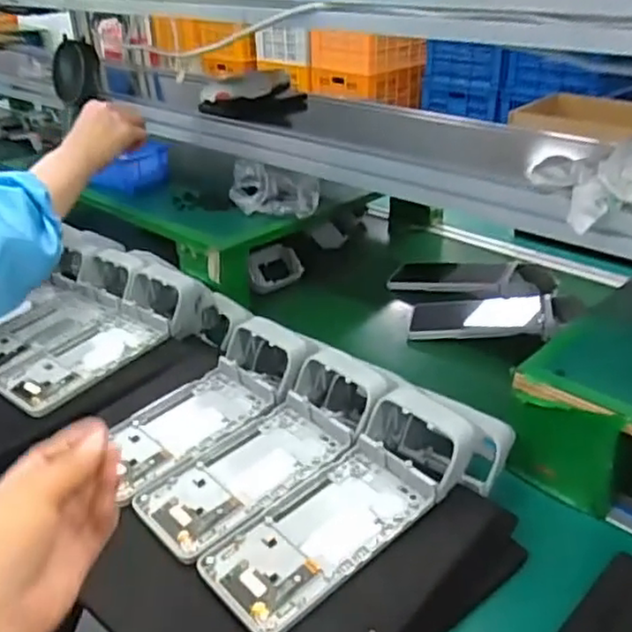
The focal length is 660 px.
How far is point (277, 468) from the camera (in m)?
0.504
